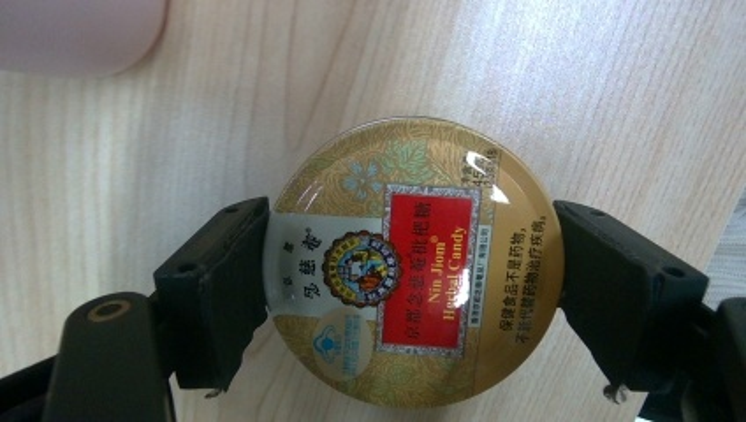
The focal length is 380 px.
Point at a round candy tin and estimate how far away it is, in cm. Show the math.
Position in the image: (414, 271)
Edge pixels: (264, 261), (562, 261)
Size in the image = 562 - 264 = 298 px
Physical size ≈ 6.7 cm
Depth = focal length · physical size / size in the image = 380 · 6.7 / 298 = 8.5 cm
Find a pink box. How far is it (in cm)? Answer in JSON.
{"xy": [80, 34], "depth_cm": 8.0}
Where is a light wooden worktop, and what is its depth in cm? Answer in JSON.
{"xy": [616, 97], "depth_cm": 10.2}
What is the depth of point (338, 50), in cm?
10.3
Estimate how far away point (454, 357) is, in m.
0.09
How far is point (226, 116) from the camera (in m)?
0.11
